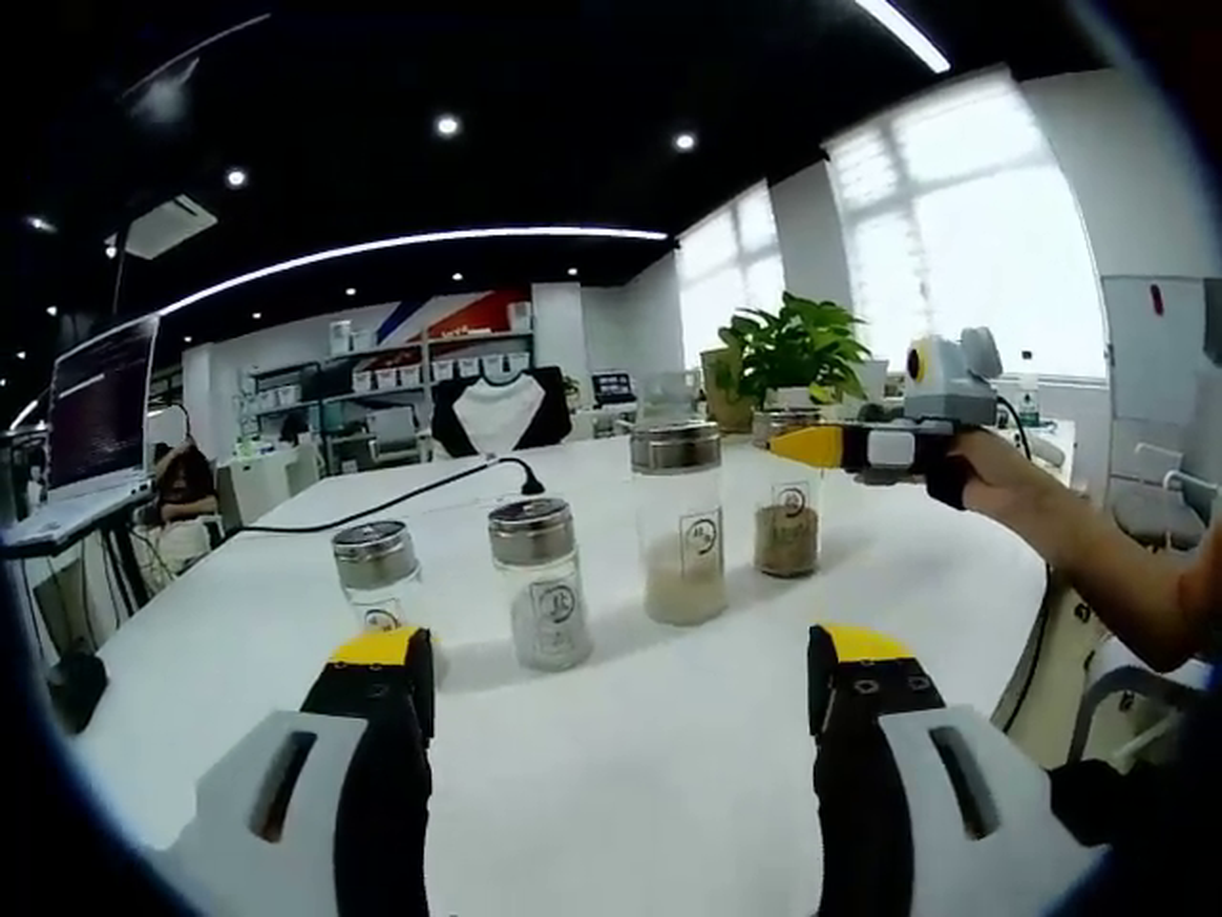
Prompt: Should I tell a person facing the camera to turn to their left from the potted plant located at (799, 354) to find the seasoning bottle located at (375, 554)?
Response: no

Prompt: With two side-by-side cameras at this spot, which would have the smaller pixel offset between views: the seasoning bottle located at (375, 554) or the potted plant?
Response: the potted plant

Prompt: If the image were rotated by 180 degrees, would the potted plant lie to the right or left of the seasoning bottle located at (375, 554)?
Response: left

